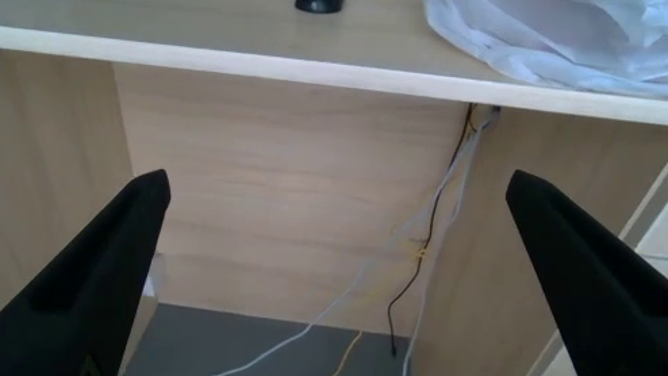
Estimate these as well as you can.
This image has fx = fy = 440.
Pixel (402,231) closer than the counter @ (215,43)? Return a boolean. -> False
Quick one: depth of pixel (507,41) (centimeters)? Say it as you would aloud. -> Thirty-six centimetres.
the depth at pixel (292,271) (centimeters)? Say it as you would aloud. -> One hundred fifteen centimetres.
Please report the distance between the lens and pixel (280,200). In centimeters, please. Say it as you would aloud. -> One hundred three centimetres.
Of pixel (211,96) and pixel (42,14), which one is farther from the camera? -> Pixel (211,96).
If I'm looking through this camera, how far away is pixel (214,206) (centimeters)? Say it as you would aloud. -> One hundred five centimetres.
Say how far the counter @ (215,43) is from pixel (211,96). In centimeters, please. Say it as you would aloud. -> Fifty-nine centimetres.
